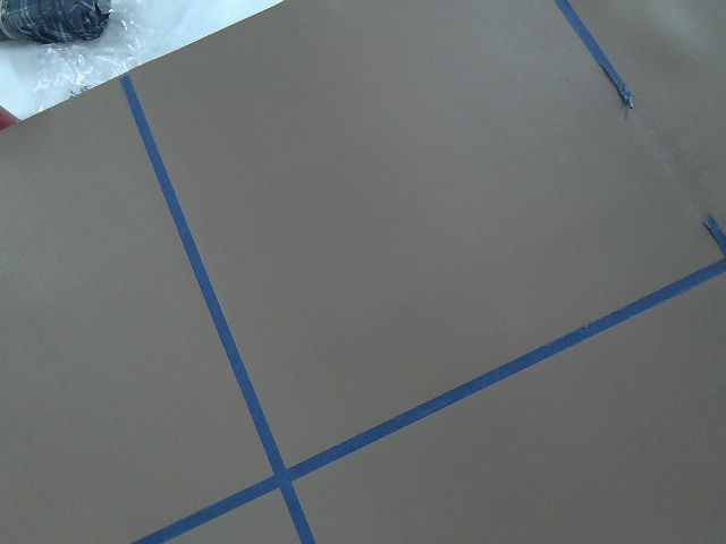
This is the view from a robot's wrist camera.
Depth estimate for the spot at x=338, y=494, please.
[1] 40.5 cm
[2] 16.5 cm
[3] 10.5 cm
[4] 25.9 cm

[1]

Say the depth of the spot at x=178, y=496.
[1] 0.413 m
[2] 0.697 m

[1]

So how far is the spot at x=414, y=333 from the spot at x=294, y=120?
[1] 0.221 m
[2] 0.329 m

[1]

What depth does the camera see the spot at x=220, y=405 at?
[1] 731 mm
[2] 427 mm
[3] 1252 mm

[2]

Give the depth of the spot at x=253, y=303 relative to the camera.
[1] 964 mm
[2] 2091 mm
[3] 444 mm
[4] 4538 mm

[3]

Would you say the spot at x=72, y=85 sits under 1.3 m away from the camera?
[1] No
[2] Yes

[2]

